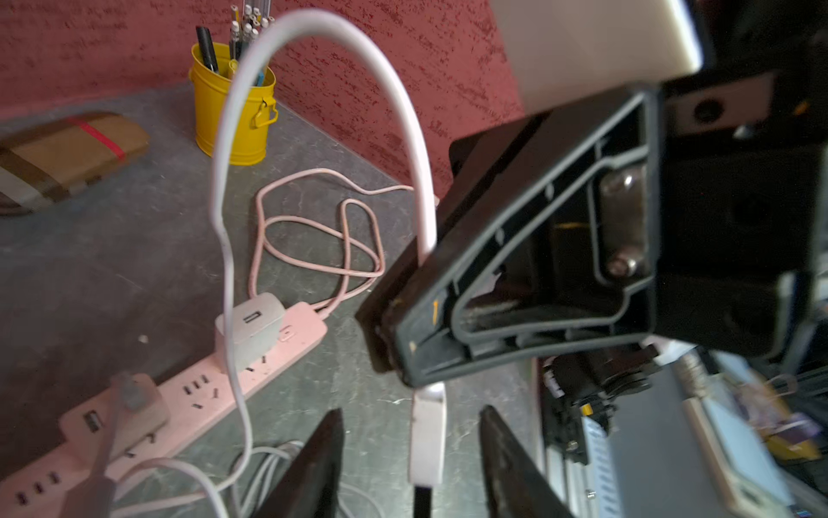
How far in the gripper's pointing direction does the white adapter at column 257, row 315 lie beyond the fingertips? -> 12.2 cm.
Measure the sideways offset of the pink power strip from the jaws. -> Left: 16.8 cm.
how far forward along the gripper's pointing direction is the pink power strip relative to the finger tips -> 9.6 cm.
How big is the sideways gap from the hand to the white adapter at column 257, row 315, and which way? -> Left: 12.1 cm.
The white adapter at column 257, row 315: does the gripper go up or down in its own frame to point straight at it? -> Down.
